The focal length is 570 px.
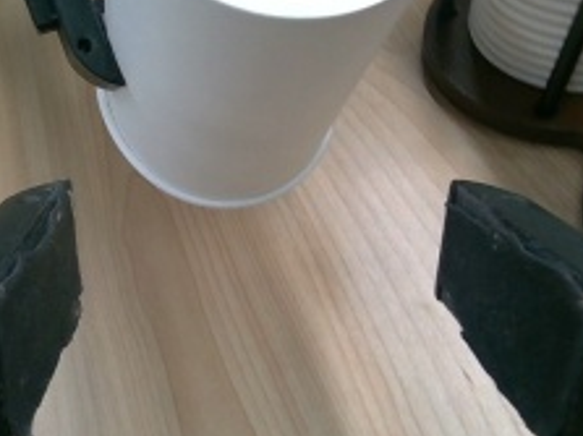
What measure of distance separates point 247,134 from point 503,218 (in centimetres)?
6.6

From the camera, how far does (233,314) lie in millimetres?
207

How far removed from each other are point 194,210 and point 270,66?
0.128 m

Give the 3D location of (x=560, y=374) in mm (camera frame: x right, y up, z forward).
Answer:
(32, -19, 76)

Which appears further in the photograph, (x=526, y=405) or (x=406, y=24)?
(x=406, y=24)

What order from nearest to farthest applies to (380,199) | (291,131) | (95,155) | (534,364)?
(534,364) → (291,131) → (380,199) → (95,155)

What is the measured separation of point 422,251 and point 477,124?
0.063 m

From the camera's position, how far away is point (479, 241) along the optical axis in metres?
0.093

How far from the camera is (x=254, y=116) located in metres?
0.129

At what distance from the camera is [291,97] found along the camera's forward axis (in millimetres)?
124

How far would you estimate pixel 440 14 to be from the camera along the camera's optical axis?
0.832ft

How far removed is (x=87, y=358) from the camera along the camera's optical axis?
20.3 centimetres

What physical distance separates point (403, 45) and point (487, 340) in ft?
0.655

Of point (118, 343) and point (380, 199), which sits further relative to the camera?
point (380, 199)

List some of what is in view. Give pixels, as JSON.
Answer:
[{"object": "cup", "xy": [249, 43]}]

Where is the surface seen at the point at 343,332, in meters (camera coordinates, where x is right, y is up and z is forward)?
(0.017, -0.039, 0.200)

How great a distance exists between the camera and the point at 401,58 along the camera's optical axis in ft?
0.857

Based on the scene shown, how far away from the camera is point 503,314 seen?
0.288 ft
